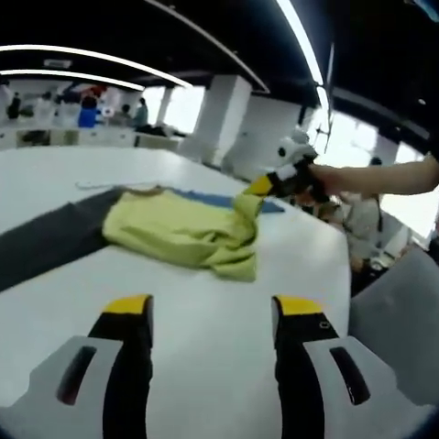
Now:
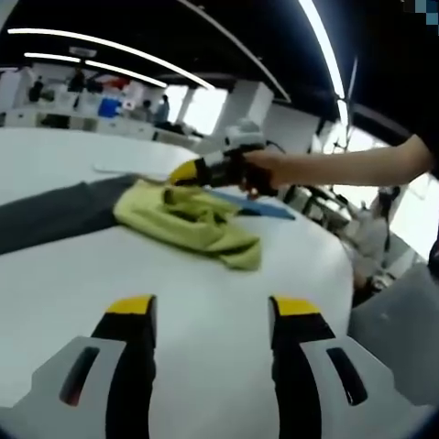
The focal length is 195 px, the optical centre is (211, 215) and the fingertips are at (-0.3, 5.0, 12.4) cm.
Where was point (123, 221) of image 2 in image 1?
[113, 240]
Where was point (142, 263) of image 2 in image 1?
[139, 283]
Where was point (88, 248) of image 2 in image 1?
[83, 274]
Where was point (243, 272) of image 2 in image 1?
[241, 282]
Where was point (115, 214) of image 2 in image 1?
[105, 234]
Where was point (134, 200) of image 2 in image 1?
[122, 216]
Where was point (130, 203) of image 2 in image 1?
[118, 219]
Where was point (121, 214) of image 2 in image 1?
[110, 233]
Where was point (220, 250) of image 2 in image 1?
[216, 262]
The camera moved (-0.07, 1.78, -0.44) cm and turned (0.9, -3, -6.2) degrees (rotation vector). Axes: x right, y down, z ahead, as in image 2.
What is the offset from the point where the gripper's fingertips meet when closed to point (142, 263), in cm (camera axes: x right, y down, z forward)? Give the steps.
In image 1: (139, 283)
Lens distortion: too large to triangulate
Estimated depth ~ 21.5 cm
Right of the camera ~ -8.1 cm
Down from the camera ~ 5.7 cm
Offset = (right, down, depth) - fingertips = (-8.1, 5.7, 21.5) - (-0.3, 5.0, 12.4) = (-7.8, 0.7, 9.1) cm
Would the fingertips close on that exact spot? no
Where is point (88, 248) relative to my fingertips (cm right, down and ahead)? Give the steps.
In image 1: (83, 274)
Lens distortion: too large to triangulate
Estimated depth ~ 19.4 cm
Right of the camera ~ -14.4 cm
Down from the camera ~ 4.0 cm
Offset = (right, down, depth) - fingertips = (-14.4, 4.0, 19.4) - (-0.3, 5.0, 12.4) = (-14.1, -1.0, 7.0) cm
Would the fingertips close on that exact spot? no
